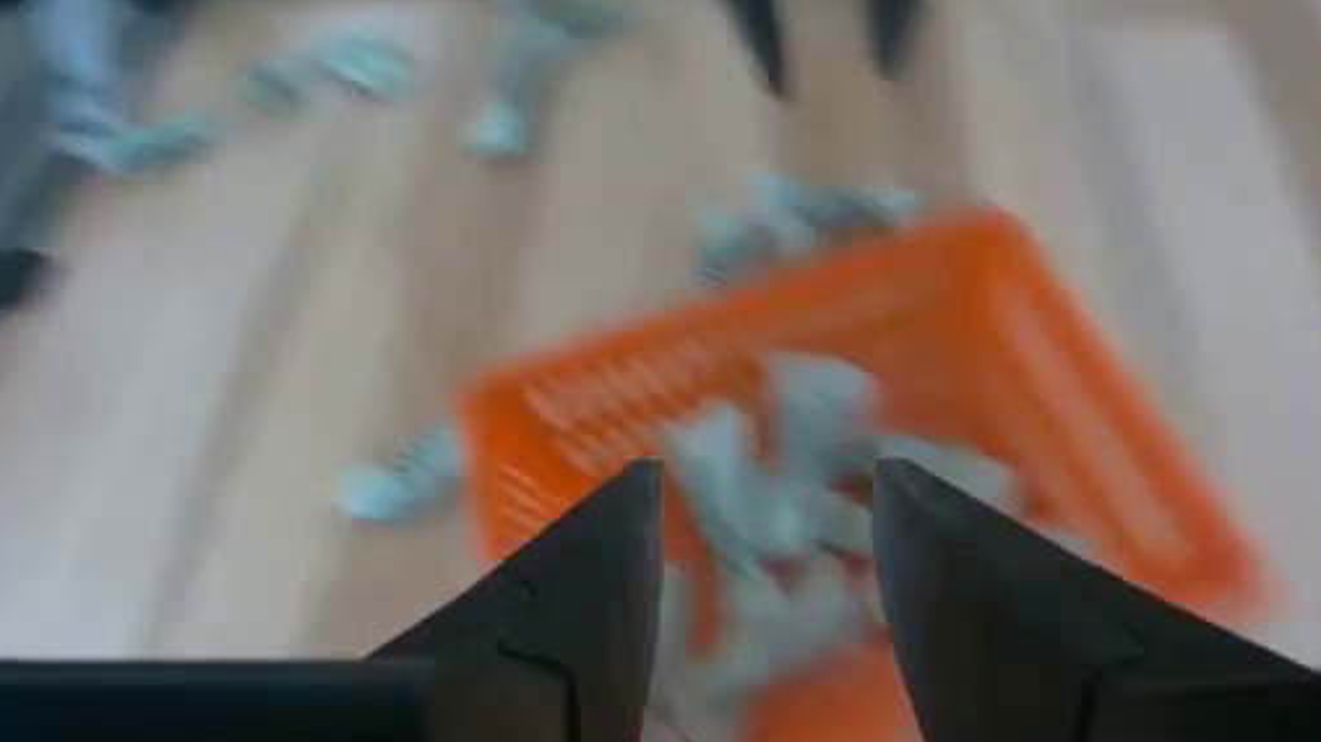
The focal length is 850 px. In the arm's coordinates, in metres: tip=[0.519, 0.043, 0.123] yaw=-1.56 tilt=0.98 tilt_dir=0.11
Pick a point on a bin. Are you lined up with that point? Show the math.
Bin: pixel (1077, 417)
Going straight down, the gripper lands at: (807, 711)
Offset right in the image ≈ 0.072 m
Offset up in the image ≈ 0.057 m
Image right, in the arm's axes = (cos(yaw), sin(yaw)) = (cos(-1.56), sin(-1.56)) = (0.011, -1.000)
Image up, in the arm's axes = (-sin(yaw), cos(yaw)) = (1.000, 0.011)
Move = offset right * image right + offset up * image up = 0.072 * (0.011, -1.000) + 0.057 * (1.000, 0.011) = (0.058, -0.071) m
New position = tip + move = (0.519, 0.043) + (0.058, -0.071) = (0.577, -0.028) m
Distance to move = sqrt(0.058^2 + (-0.071)^2) = 0.092 m
Lined up (within 0.02 m)? 0.092 >= 0.02, so no
